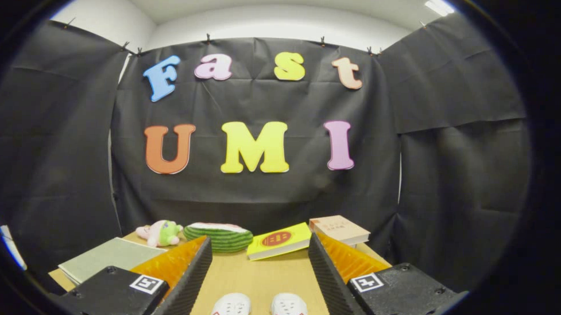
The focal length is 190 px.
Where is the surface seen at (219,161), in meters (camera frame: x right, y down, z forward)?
(-0.317, 0.023, 0.925)

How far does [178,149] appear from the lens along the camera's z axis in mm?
899

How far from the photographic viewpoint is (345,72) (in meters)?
0.971

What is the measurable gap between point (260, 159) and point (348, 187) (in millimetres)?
519

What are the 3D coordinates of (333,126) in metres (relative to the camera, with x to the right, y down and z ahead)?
(0.292, -0.194, 0.975)

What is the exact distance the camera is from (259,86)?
3.132ft

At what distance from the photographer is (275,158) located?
0.956 metres

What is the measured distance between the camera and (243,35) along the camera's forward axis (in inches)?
38.01

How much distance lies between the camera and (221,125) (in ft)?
3.061

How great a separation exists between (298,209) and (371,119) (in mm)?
720

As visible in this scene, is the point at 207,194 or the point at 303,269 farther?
the point at 207,194

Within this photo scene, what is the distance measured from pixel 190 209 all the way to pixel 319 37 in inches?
59.38

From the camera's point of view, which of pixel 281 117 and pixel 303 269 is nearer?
pixel 303 269

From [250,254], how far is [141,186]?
30.29 inches

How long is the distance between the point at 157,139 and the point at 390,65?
1535mm

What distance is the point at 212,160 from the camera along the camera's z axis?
0.920 metres

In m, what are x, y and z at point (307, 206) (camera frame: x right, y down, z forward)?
(0.150, 0.298, 0.959)

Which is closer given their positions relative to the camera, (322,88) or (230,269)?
(230,269)

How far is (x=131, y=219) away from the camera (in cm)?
80.4

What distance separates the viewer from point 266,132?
959mm

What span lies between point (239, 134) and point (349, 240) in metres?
0.763
